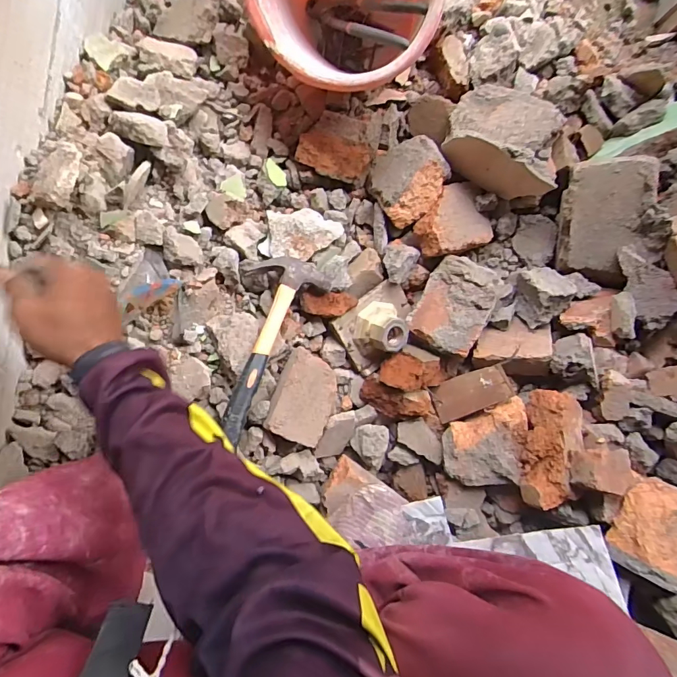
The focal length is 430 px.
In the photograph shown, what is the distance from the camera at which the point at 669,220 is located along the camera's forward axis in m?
0.609

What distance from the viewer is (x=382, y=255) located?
0.695m

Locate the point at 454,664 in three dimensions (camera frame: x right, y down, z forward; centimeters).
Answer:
(6.0, 16.8, 22.6)

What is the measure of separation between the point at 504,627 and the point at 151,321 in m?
0.522

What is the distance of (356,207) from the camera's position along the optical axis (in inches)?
27.23

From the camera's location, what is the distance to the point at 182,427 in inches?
13.98

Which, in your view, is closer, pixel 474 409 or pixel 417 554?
pixel 417 554

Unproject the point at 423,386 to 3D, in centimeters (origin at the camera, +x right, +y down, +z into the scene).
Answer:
(13.2, 7.4, 67.0)

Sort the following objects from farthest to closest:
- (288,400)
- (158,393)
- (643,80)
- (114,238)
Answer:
1. (643,80)
2. (288,400)
3. (114,238)
4. (158,393)

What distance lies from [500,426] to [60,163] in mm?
650

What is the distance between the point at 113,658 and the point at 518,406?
0.562 meters

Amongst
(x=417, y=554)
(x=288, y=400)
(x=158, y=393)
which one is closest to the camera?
(x=417, y=554)

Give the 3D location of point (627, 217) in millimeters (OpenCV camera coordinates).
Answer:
(421, -176, 626)

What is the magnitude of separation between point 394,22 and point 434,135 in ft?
0.554

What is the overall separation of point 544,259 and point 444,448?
348 millimetres

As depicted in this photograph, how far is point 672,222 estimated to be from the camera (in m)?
0.618

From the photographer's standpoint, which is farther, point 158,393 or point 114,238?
point 114,238

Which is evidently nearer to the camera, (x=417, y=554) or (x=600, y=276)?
(x=417, y=554)

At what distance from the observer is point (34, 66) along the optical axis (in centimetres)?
48.0

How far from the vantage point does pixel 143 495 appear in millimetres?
323

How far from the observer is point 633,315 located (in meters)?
0.632

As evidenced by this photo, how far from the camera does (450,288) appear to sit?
66.8cm

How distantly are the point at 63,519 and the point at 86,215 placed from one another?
0.339 metres
